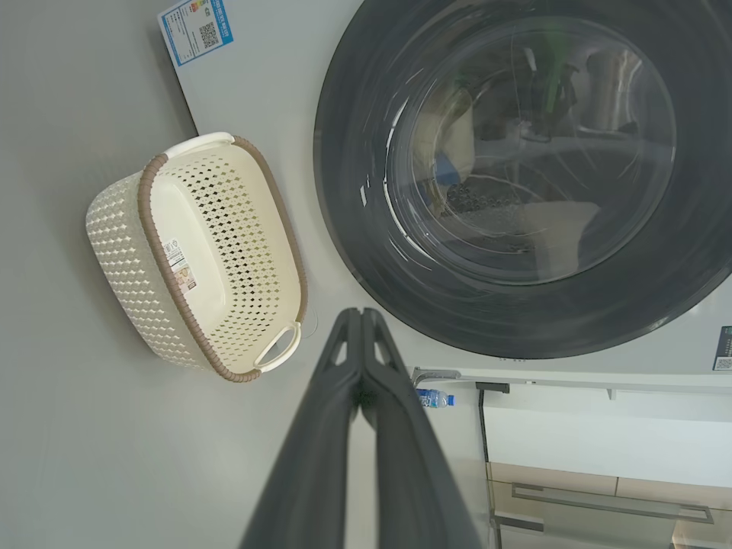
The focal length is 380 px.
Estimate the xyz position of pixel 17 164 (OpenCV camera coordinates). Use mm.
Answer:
(-381, -120, 378)

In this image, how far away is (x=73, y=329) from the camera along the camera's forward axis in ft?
1.37

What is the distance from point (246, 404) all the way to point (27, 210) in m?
0.45

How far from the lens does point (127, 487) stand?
1.506 ft

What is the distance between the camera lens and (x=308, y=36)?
0.42 m

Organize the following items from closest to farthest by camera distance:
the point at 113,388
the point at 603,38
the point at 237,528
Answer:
the point at 603,38
the point at 113,388
the point at 237,528

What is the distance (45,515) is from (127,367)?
170mm

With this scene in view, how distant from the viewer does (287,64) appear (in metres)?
0.44

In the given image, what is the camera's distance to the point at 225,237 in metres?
0.56

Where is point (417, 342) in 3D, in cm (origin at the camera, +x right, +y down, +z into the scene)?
(7.7, 10.3, 56.2)

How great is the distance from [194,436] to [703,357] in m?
0.69

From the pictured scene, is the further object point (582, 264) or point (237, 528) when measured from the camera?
point (237, 528)

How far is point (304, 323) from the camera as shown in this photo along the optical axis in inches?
24.23

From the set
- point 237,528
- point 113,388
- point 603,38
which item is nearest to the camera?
point 603,38

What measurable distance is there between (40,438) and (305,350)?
36.3 cm

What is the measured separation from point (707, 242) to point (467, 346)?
10.80 inches

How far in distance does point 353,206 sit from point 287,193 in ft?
0.36

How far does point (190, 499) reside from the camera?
54.7 centimetres

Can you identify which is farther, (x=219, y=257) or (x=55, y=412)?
(x=219, y=257)

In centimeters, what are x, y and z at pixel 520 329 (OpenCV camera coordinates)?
(19.2, 6.8, 46.6)

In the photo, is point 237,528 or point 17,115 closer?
point 17,115

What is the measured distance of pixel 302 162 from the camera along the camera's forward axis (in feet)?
1.61

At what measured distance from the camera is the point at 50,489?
0.38 metres
